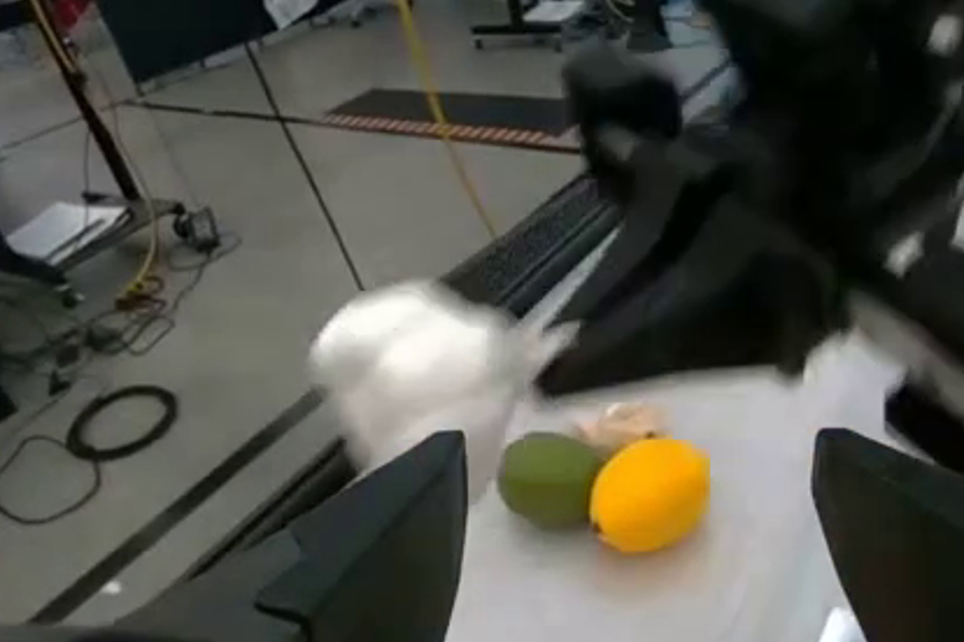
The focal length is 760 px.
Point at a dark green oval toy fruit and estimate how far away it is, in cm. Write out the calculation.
Location: (553, 464)
Opposite edges: (536, 525), (559, 435)
Size in pixels = √((559 - 536)² + (525 - 435)²) = 93 px
Actual size ≈ 4.9 cm
Depth = focal length × actual size / size in pixels = 760 × 4.9 / 93 = 40.0 cm
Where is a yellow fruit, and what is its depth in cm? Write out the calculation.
Location: (650, 489)
Opposite edges: (592, 495), (709, 495)
Size in pixels = 709 - 592 = 117 px
Actual size ≈ 5.9 cm
Depth = focal length × actual size / size in pixels = 760 × 5.9 / 117 = 38.3 cm
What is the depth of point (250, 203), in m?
3.002
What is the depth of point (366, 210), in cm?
279.7
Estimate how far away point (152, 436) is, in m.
1.885
